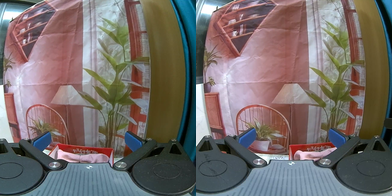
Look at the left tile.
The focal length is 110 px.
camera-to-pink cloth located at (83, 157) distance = 0.474 m
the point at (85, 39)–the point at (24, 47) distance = 0.549 m
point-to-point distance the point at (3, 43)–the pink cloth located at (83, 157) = 1.439 m
